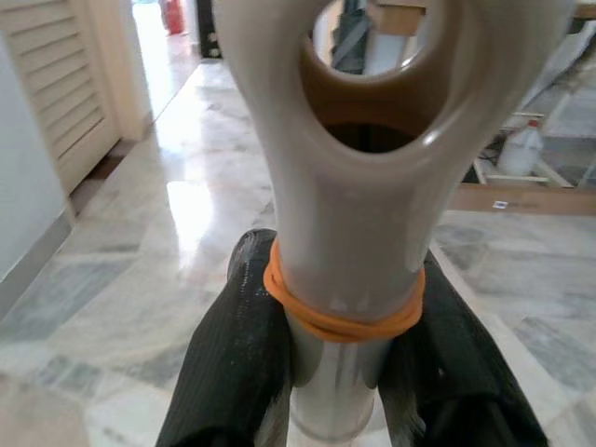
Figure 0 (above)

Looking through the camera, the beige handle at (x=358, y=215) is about 2 inches away.
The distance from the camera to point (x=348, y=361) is 3 inches.
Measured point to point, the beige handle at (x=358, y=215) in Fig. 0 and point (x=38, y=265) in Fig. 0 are 50 inches apart.
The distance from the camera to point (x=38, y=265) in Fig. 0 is 42 inches.
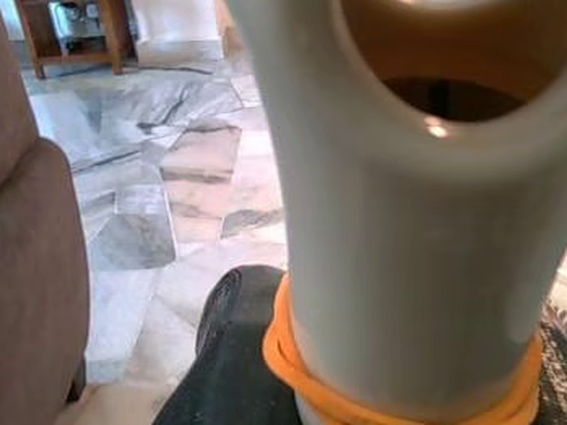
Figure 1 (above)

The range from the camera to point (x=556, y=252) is 3 inches.
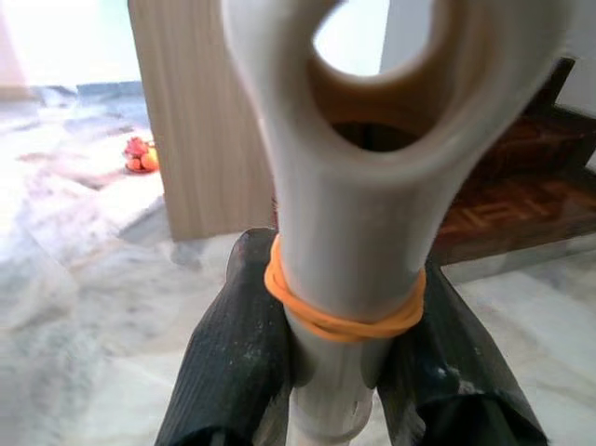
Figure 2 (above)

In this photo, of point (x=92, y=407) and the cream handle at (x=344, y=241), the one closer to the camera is the cream handle at (x=344, y=241).
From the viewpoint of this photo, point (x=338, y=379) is 3 inches away.
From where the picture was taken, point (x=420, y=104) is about 3 inches away.
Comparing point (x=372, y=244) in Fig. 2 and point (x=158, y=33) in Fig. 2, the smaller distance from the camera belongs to point (x=372, y=244) in Fig. 2.
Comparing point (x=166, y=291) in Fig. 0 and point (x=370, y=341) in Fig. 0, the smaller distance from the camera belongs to point (x=370, y=341) in Fig. 0.
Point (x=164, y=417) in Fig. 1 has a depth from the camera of 3 inches.
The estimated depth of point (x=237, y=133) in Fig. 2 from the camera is 45 inches.
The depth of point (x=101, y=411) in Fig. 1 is 44 inches.
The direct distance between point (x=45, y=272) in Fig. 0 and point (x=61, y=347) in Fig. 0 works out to 11 inches.
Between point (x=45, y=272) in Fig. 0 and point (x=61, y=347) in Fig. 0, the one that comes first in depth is point (x=61, y=347) in Fig. 0.
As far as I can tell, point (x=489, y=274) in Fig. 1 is 3 inches from the camera.
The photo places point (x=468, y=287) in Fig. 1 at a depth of 3 inches.
